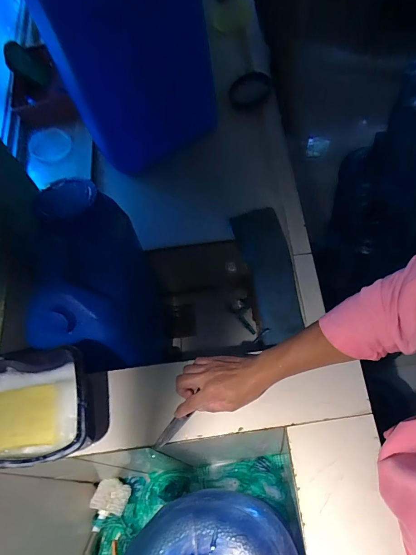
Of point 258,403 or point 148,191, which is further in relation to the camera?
point 148,191

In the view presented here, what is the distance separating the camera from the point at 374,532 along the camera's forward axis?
0.369m

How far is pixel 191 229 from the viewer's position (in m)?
1.139

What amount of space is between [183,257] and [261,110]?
0.533m

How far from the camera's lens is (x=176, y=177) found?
1.105 meters

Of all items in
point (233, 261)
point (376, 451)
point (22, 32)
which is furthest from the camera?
point (22, 32)

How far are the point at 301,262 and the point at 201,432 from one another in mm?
497

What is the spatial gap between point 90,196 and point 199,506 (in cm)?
56.9

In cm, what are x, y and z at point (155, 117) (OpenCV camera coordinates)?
(-10.2, -34.7, 104.4)

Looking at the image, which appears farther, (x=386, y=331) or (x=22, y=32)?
(x=22, y=32)

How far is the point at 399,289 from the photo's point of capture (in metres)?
0.366

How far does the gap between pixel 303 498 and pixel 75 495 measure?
579mm

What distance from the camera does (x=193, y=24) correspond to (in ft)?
3.189

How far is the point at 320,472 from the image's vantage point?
0.435 m

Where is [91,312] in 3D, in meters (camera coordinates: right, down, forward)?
(-0.185, 0.077, 0.635)

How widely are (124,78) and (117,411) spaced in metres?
0.769

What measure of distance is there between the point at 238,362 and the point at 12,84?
1172mm

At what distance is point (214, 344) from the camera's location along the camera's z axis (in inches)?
39.54

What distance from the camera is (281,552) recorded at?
0.373 meters

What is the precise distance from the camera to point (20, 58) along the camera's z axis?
1.419 m

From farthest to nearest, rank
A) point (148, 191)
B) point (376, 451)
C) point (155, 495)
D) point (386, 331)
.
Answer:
point (148, 191) > point (155, 495) > point (376, 451) > point (386, 331)

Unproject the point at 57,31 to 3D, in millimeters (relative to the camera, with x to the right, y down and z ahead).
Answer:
(-264, -431, 915)

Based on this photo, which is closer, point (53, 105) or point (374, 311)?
point (374, 311)
